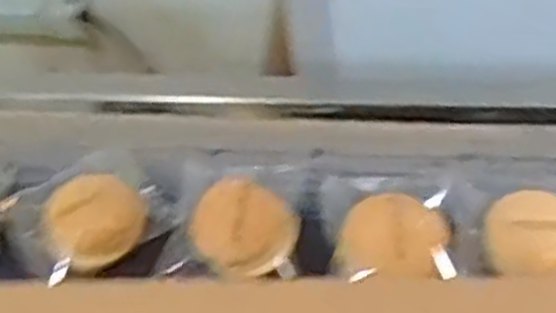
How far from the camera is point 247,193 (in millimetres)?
779

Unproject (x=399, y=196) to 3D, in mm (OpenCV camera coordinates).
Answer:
(113, 37, 732)

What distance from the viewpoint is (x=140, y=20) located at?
2.048 metres

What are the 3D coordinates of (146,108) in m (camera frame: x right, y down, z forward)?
(-0.153, -0.056, 0.924)

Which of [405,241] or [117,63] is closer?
[405,241]

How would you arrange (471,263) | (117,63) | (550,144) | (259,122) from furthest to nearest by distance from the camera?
(117,63) > (259,122) > (550,144) > (471,263)

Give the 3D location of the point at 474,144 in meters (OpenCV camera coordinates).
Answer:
(0.210, -0.013, 0.838)

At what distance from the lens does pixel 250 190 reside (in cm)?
78.4

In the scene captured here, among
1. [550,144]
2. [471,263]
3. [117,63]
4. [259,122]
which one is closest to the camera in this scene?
[471,263]

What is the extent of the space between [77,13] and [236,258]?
1.319 meters

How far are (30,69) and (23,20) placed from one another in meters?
0.144

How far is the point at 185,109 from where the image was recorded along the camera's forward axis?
3.014 feet

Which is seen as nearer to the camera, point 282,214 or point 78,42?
point 282,214

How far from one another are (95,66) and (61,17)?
0.465 ft

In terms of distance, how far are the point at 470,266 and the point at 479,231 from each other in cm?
3.8

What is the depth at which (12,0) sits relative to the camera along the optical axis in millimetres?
2036

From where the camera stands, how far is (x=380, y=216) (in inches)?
28.82

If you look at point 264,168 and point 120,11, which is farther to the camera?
point 120,11

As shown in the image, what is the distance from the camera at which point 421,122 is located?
0.860 metres

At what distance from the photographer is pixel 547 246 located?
689 millimetres

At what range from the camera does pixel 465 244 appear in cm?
71.4

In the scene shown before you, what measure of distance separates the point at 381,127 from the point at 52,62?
1363 millimetres

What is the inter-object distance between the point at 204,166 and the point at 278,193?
8.9 centimetres
